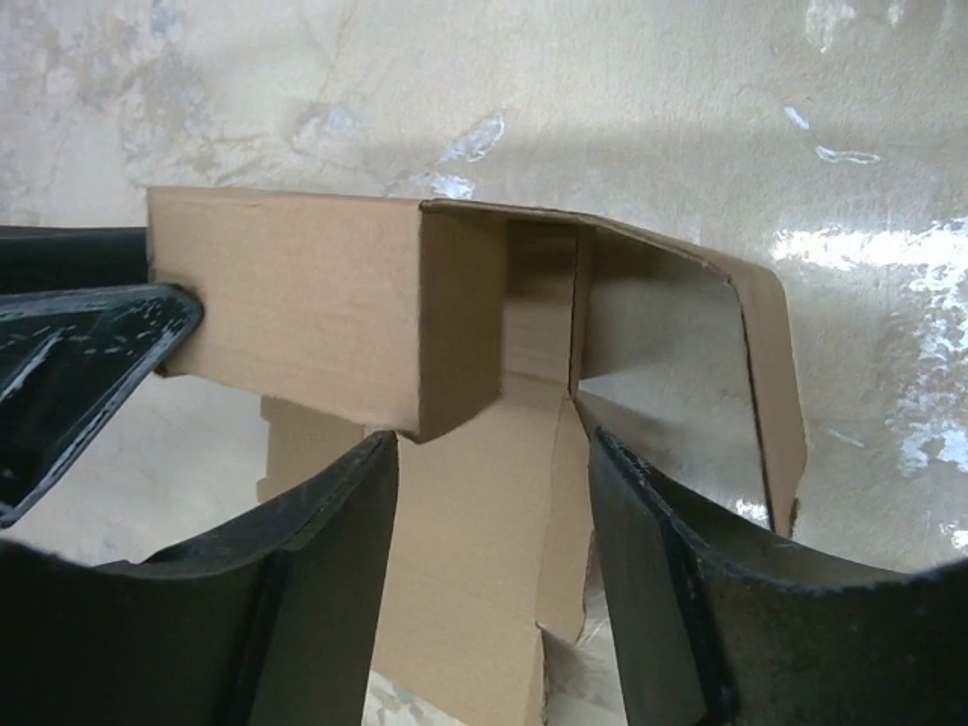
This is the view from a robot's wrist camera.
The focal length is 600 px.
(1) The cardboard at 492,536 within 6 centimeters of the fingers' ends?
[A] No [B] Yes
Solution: A
